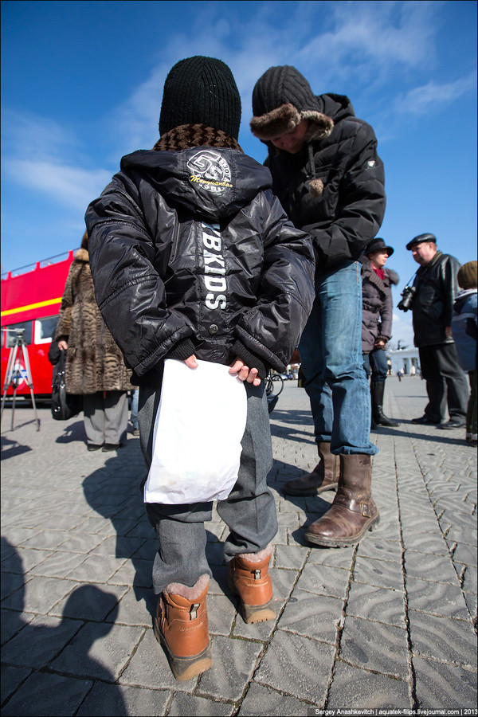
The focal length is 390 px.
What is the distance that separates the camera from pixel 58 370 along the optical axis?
14.6 feet

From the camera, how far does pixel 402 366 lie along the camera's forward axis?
6981cm

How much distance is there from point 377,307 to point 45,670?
5.50 metres

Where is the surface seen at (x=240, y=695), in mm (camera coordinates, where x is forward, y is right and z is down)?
(1193, 4, 1032)

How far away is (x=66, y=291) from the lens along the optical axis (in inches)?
182

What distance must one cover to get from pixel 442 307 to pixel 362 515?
450 cm

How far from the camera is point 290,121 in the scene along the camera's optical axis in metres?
2.15

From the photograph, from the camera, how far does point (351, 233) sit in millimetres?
2232

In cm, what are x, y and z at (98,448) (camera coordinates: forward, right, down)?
(486, -175, 113)

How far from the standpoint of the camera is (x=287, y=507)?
8.38 feet

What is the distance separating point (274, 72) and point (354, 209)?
0.90 meters

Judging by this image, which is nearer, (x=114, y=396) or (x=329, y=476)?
(x=329, y=476)

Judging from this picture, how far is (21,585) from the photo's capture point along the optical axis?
1.89 meters

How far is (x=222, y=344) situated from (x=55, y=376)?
3.70 m

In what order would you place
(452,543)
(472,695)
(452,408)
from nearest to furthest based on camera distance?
1. (472,695)
2. (452,543)
3. (452,408)

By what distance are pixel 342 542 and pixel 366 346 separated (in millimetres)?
3730

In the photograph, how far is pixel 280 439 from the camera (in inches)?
191

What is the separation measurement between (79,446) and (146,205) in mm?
4508

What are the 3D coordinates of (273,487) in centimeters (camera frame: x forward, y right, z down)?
(295, 26, 98)

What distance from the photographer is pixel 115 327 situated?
1.28 m

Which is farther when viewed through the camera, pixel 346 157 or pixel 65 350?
pixel 65 350

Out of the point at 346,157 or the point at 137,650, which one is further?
the point at 346,157

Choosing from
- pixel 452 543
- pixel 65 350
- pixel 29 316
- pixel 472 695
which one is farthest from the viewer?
pixel 29 316
